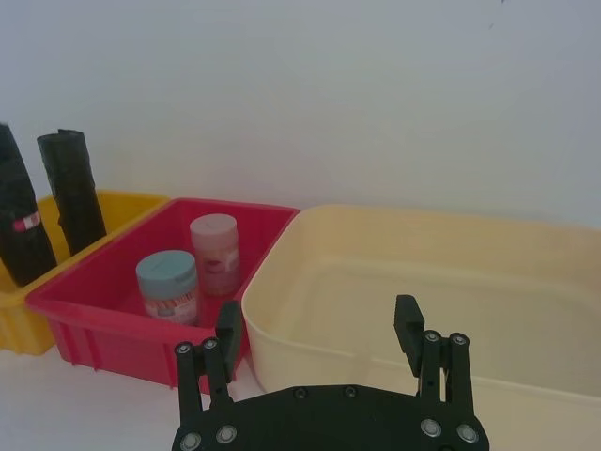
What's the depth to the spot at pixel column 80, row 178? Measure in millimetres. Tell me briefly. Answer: About 441 mm from the camera.
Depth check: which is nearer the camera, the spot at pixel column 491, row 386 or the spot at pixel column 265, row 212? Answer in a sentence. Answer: Pretty sure it's the spot at pixel column 491, row 386.
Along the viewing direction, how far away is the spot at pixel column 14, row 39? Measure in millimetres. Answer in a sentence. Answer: The depth is 537 mm.
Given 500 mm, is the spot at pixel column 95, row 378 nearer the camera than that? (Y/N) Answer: Y.
